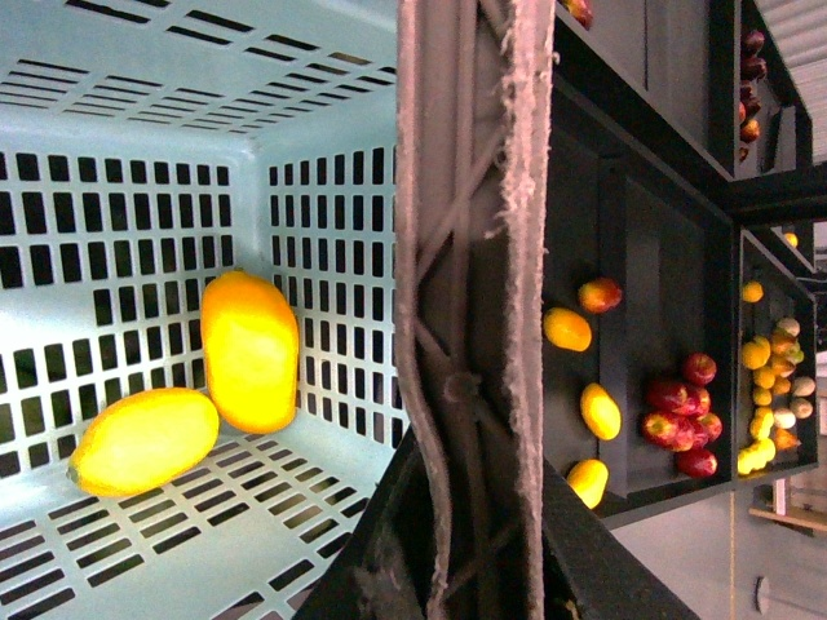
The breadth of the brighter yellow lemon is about 53mm.
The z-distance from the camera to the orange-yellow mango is 304mm.
